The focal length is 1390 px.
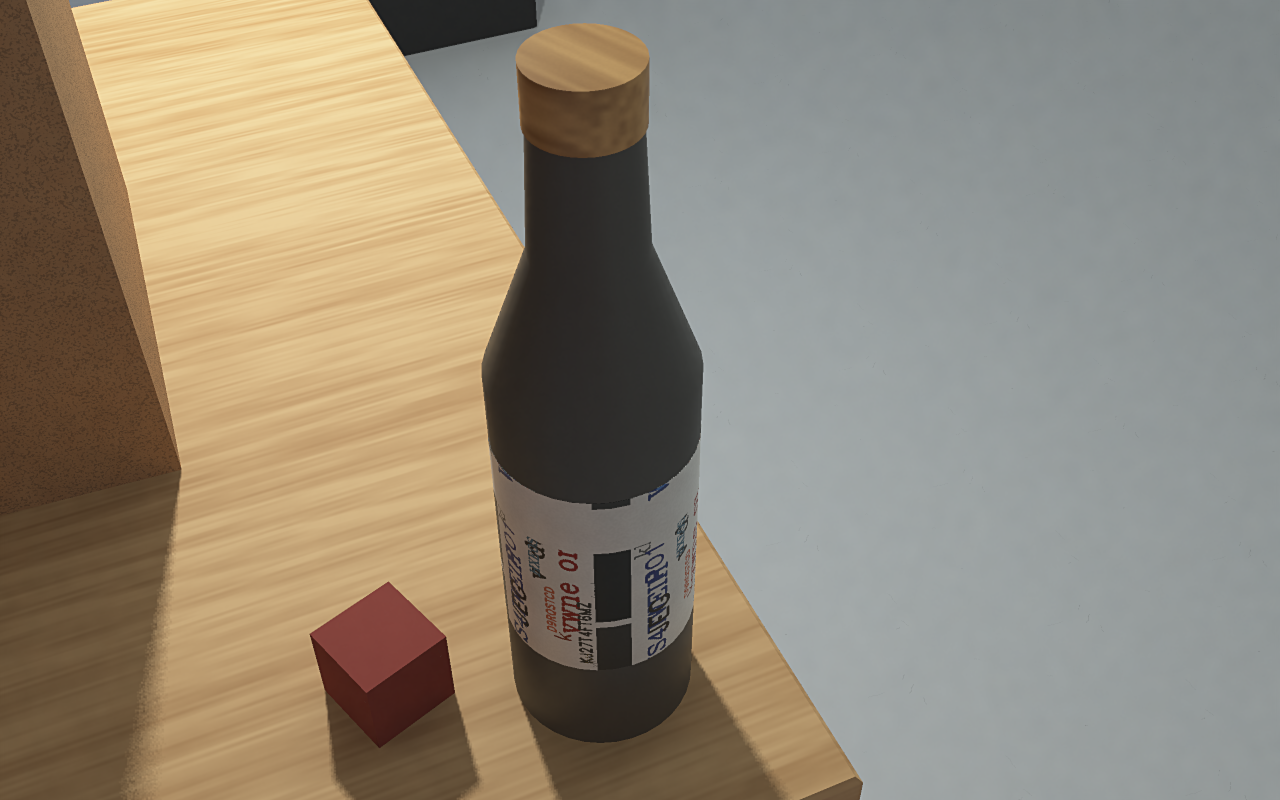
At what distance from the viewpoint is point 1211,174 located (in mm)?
1785

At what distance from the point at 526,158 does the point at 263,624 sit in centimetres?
23.3

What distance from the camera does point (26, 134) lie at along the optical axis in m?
0.428

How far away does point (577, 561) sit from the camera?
0.387 m

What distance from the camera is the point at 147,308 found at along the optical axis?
588mm

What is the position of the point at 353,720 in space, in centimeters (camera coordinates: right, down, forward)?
(-9.4, 10.5, 45.5)

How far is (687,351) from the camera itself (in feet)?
1.192

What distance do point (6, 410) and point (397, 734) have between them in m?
0.183

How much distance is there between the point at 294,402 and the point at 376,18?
0.318 m

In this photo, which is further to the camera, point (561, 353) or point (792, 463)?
point (792, 463)

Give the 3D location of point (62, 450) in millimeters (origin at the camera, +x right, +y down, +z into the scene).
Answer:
(-212, 19, 511)

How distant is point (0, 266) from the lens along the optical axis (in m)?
0.454

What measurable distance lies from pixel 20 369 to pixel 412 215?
219 millimetres

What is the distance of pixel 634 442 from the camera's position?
35.7 centimetres

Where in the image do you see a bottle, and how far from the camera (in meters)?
(593, 406), 0.350 meters

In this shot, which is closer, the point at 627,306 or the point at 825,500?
the point at 627,306

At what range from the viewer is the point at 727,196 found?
1.751 m
